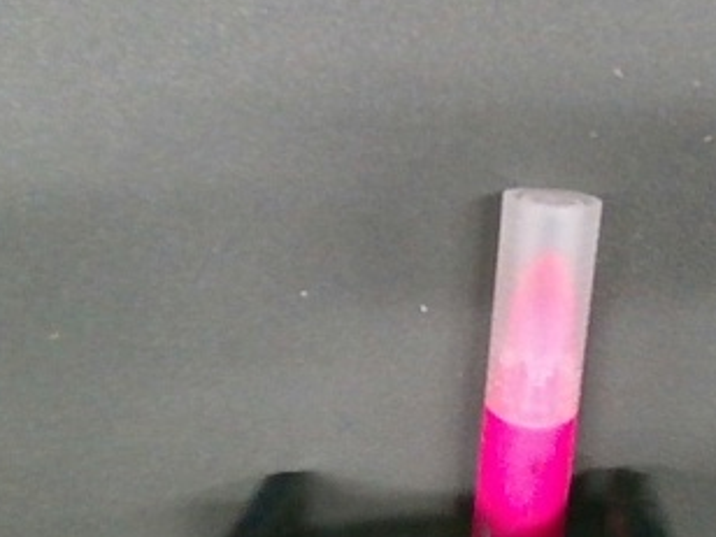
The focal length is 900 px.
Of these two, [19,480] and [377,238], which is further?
[19,480]

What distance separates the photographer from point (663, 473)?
5.88 inches

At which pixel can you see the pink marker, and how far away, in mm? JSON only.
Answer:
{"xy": [533, 466], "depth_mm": 143}

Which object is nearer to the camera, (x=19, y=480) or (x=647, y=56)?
(x=647, y=56)

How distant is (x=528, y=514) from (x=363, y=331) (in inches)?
1.57

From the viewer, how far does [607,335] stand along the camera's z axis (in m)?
0.14

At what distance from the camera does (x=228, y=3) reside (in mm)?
138

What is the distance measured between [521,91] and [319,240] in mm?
40

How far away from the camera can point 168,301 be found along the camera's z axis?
0.15 meters

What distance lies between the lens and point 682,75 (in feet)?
0.43

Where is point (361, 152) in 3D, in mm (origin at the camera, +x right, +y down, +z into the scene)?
(1, -18, 141)

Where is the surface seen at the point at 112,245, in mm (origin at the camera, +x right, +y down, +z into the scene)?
(-38, -4, 151)

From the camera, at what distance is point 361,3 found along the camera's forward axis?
135 mm

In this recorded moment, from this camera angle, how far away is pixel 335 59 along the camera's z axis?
138mm

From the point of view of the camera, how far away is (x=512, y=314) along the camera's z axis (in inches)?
5.54
